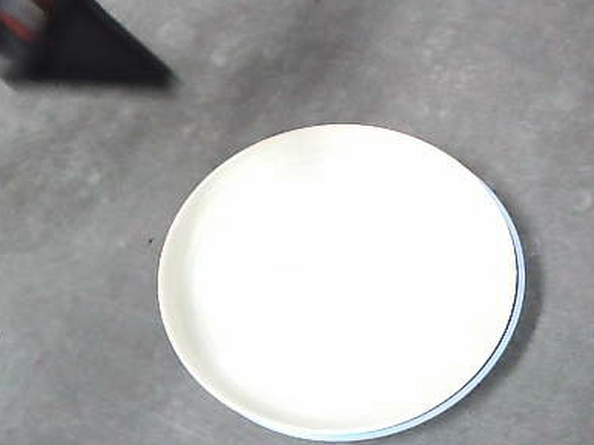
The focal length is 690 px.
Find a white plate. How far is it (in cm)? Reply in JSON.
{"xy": [338, 280], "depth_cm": 42.3}
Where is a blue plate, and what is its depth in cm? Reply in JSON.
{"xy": [510, 307], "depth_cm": 37.2}
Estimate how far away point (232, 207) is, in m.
0.460
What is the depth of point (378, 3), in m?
0.529
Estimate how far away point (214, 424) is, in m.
0.405
